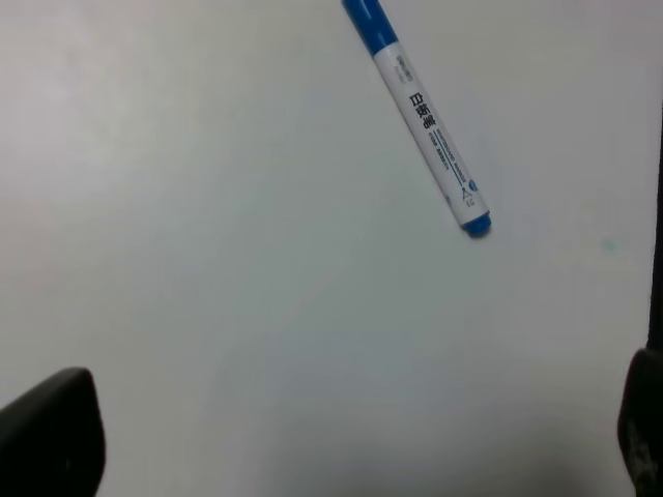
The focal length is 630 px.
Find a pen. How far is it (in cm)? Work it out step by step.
Pixel: (450, 171)
Opposite edges: (406, 121), (433, 107)
Span in pixels = sqrt((433 - 406)^2 + (121 - 107)^2) = 30 px
Real span: about 1.4 cm
Distance = focal length * real span / span in pixels = 630 * 1.4 / 30 = 29.4 cm
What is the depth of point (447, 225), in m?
0.324
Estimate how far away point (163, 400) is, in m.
0.302
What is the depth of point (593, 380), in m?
0.334
